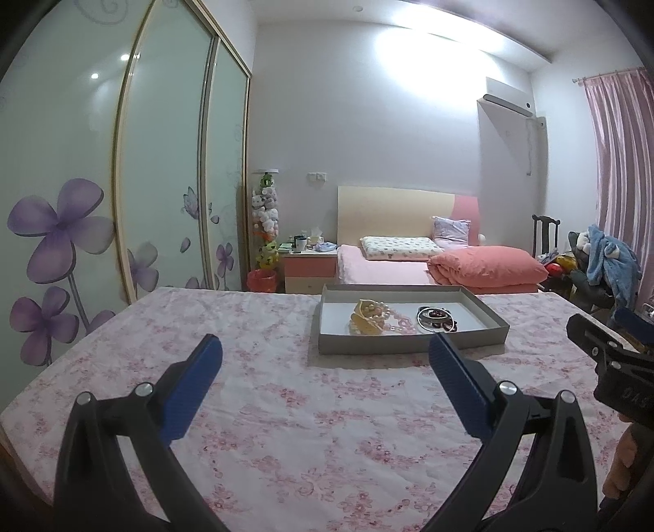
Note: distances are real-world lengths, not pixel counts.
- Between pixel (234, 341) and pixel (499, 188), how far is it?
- Best guess: 2.9 meters.
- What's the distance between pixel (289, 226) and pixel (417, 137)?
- About 1.5 meters, straight-line.
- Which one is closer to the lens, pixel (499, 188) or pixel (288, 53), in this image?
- I'd say pixel (288, 53).
